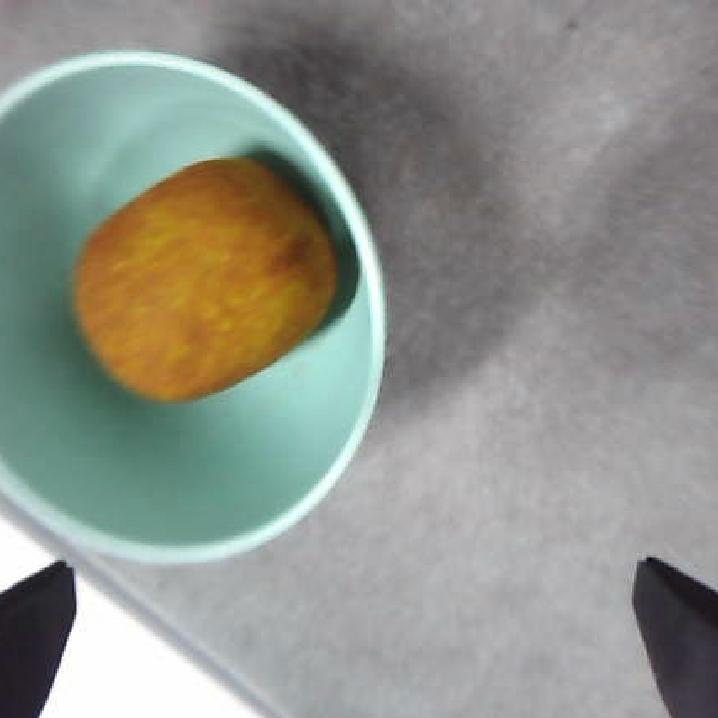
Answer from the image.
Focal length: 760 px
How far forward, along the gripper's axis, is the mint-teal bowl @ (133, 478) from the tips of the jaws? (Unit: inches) About 3.5 in along the axis.
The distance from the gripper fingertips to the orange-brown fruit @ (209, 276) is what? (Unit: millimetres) Distance is 93 mm.
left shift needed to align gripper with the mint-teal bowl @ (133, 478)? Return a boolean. true
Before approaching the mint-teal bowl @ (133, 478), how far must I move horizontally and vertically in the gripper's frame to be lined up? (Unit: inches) Move 2.5 in left and 1.0 in down.
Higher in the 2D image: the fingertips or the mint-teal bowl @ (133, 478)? In the 2D image, the mint-teal bowl @ (133, 478) appears higher than the fingertips.
